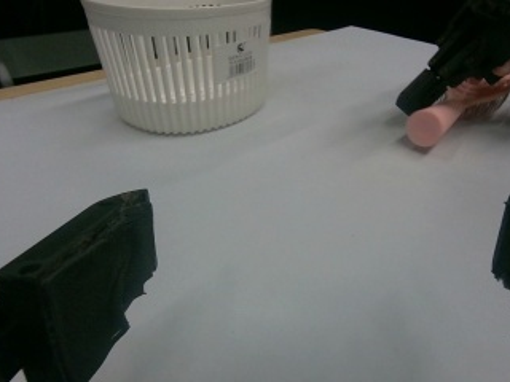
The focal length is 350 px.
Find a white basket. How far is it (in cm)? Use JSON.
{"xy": [182, 48], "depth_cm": 25.6}
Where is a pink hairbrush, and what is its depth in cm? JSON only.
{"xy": [470, 101], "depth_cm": 33.4}
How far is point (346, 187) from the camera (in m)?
0.254
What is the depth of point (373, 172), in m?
0.271
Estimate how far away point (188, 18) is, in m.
0.244
